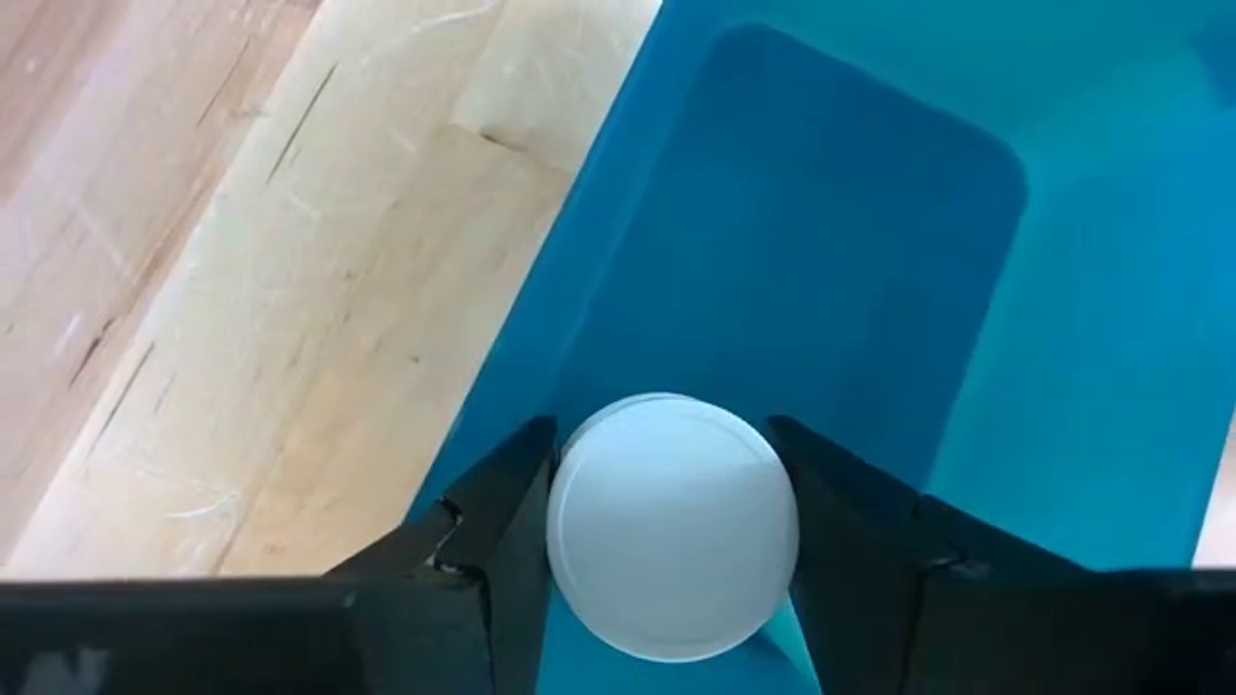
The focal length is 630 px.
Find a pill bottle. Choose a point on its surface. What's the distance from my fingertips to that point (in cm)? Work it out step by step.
Where the fingertips would meet: at (673, 451), depth ~ 10.9 cm
Pill bottle: at (671, 526), depth ~ 7.9 cm
Forward = object depth - fingertip depth = 7.9 - 10.9 = -3.0 cm
Right of the fingertips ~ -0.3 cm
Down from the fingertips ~ 0.4 cm
Total distance = sqrt(forward**2 + right**2 + down**2) = sqrt((-3.0)**2 + (-0.3)**2 + 0.4**2) = 3.0 cm
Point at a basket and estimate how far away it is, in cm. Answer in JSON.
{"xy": [850, 290], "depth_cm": 17.8}
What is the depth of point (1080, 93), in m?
0.163
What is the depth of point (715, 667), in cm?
16.2
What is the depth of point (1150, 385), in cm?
12.9
